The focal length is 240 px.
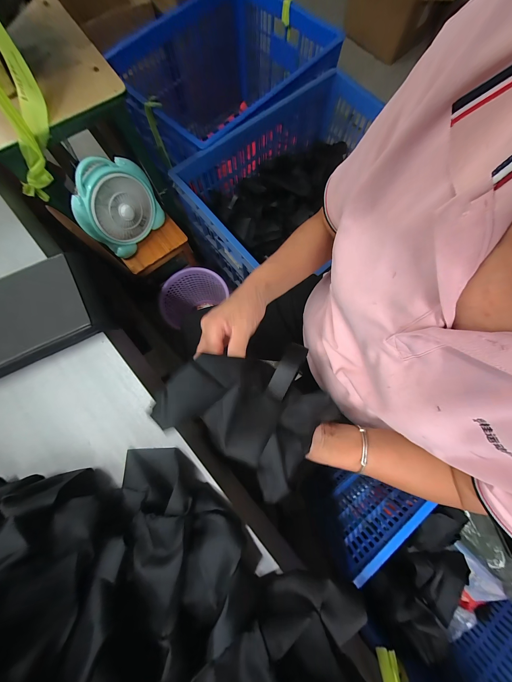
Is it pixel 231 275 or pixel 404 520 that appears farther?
pixel 231 275

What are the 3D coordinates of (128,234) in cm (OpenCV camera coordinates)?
(-42.1, -35.3, 79.2)

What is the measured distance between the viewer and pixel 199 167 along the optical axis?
85.9cm

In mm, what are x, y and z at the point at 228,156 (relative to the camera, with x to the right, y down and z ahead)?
(-107, -722, 934)

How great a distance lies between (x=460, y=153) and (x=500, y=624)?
100.9cm

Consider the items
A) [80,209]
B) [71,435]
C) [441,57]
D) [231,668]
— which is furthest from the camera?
[80,209]

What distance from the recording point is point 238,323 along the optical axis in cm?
29.4

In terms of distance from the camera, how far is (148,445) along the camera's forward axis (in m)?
0.40

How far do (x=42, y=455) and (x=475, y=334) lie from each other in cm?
58.6

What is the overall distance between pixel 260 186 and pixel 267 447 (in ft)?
3.31

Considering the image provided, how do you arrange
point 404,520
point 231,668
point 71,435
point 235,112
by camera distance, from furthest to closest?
1. point 235,112
2. point 404,520
3. point 71,435
4. point 231,668

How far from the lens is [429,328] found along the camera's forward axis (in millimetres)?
194

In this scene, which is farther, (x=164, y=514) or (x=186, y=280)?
(x=186, y=280)

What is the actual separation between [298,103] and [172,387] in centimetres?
121.4

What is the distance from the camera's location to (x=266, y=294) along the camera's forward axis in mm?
330

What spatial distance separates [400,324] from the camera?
0.727 ft

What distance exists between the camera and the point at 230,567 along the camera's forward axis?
0.31m

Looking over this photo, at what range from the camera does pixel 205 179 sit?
0.90m

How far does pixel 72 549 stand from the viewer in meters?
0.27

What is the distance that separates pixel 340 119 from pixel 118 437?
1505mm

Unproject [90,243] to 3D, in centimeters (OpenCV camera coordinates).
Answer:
(-43.4, -25.8, 63.2)

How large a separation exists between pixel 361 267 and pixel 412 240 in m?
0.06
